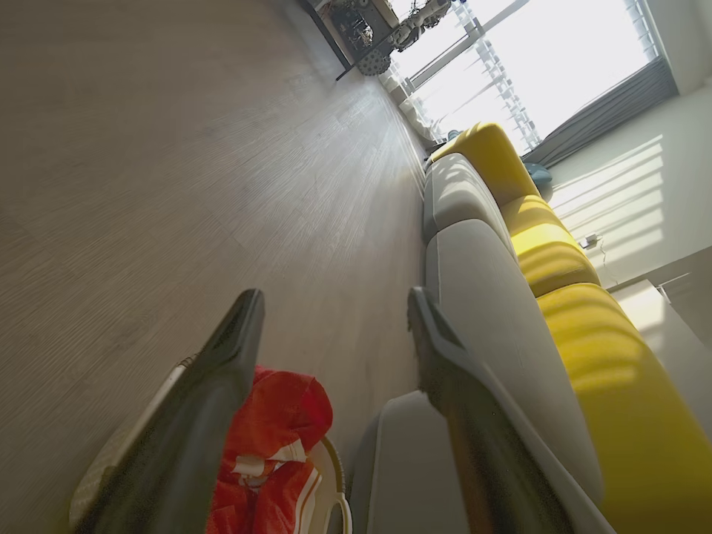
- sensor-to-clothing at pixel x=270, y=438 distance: 0.47 meters
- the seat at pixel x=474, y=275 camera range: 1.39 meters
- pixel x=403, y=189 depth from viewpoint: 2.23 meters
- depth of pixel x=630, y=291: 2.00 meters
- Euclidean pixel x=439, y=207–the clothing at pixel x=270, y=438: 1.79 meters
